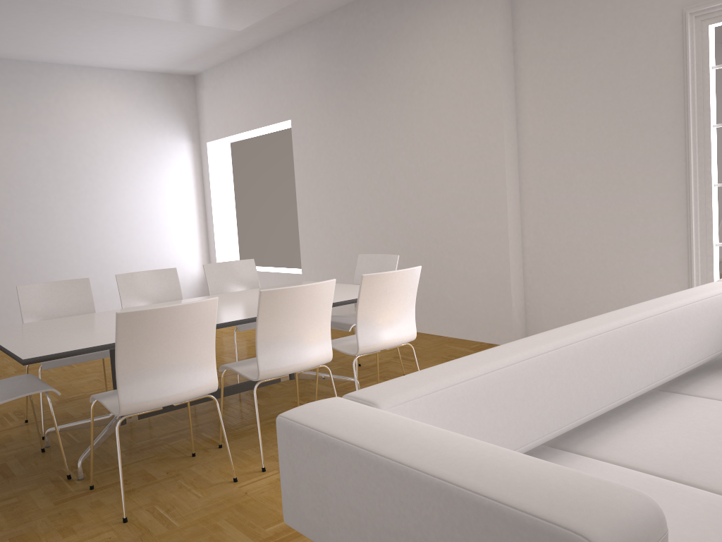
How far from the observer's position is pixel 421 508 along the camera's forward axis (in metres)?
1.05

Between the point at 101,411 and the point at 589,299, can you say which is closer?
the point at 101,411

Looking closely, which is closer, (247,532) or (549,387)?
(549,387)

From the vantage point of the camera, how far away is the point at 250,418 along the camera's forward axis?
158 inches

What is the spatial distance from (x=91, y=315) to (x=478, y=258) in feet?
10.8

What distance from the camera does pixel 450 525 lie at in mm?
1005

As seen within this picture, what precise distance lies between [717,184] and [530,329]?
1939mm

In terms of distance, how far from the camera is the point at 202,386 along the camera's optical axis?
2.96m

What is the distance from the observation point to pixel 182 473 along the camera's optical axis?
321cm

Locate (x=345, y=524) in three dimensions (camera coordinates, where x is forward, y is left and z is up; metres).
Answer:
(1.23, 0.03, -0.53)

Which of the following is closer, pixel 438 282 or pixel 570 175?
pixel 570 175

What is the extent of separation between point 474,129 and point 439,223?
958 millimetres

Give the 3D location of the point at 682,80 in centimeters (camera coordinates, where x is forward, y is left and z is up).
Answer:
(437, -225, 124)

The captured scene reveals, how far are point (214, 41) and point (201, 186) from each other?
2.56 metres

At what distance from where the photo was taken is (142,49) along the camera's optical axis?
798cm

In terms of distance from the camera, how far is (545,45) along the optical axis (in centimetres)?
517

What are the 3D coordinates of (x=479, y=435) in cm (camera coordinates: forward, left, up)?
(159, -30, -45)

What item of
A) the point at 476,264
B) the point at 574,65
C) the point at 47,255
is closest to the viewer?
the point at 574,65

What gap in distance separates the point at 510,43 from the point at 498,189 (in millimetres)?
1256

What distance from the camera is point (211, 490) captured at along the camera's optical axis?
2.99 metres

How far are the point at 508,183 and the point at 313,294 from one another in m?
2.73

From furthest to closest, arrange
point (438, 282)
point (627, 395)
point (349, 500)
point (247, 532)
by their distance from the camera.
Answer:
point (438, 282), point (247, 532), point (627, 395), point (349, 500)

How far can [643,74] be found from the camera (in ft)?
15.0
